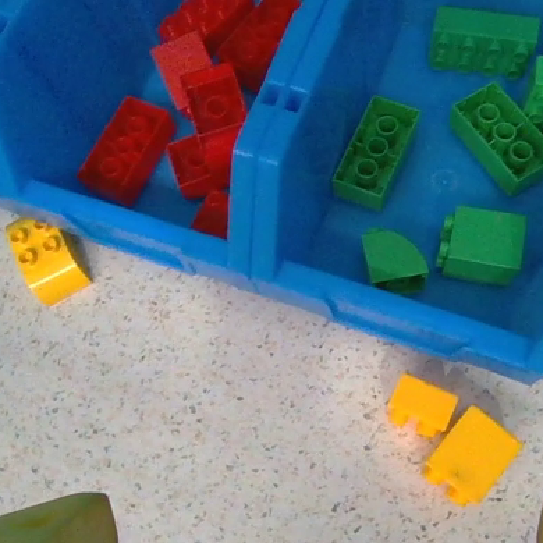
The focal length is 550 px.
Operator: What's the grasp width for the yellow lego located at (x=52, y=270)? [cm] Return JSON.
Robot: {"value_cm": 3.3}
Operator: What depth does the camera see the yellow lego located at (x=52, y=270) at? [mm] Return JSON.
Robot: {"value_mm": 328}
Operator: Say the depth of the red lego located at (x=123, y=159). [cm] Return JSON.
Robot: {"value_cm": 33.9}
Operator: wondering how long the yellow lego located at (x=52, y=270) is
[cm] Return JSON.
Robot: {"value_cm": 5.5}
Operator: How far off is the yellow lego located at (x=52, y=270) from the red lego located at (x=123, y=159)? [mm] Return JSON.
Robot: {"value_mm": 81}
